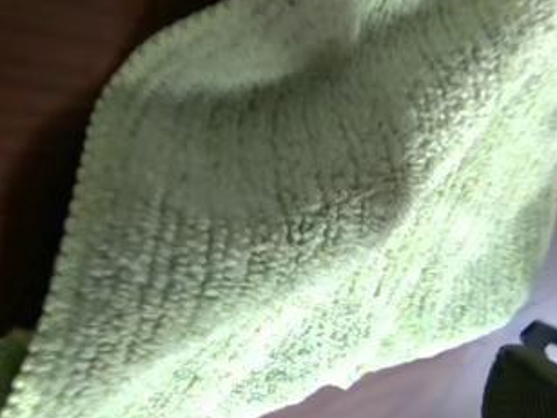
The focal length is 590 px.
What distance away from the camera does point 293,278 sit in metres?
0.12

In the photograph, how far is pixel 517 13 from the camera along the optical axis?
0.486ft

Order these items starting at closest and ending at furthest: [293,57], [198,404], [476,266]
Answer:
[293,57] < [198,404] < [476,266]

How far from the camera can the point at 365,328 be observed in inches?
7.90

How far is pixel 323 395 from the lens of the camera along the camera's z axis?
0.23m

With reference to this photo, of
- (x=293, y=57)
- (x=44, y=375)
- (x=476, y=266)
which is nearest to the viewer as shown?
(x=44, y=375)

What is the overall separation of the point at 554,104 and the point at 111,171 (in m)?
0.21

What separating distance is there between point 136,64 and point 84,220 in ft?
0.09

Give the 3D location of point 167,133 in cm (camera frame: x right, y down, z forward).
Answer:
(-2.0, -1.4, 10.5)

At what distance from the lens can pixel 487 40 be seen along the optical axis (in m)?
0.14

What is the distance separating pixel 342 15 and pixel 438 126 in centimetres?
3.3

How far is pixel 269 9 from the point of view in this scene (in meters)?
0.11

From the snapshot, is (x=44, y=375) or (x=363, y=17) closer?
(x=44, y=375)

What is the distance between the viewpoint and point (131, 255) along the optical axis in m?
0.10

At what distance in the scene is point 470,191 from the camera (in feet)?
0.75

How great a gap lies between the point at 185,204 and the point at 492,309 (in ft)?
0.71

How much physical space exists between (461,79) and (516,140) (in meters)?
0.11

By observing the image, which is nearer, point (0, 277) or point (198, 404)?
point (0, 277)

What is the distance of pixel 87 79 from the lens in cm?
9.3

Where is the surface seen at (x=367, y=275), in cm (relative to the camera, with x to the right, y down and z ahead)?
(2.7, 2.0, 18.9)

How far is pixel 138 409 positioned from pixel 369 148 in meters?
0.07

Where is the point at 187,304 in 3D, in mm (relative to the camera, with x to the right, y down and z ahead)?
(-17, 17, 106)

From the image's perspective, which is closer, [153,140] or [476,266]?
[153,140]
